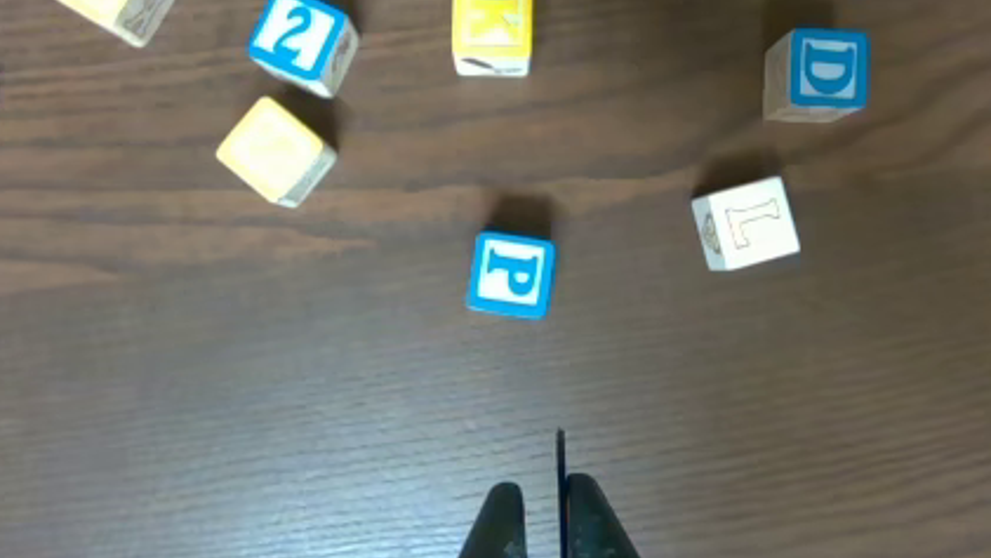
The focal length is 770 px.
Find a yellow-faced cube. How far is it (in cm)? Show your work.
Pixel: (493, 1)
Endpoints: (453, 28), (533, 28)
Span in the image = 533 - 453 = 80 px
Physical span ≈ 3.1 cm
Depth = focal length * physical span / span in the image = 770 * 3.1 / 80 = 29.8 cm
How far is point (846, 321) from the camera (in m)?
0.329
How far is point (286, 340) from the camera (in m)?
0.319
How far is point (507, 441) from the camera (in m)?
0.322
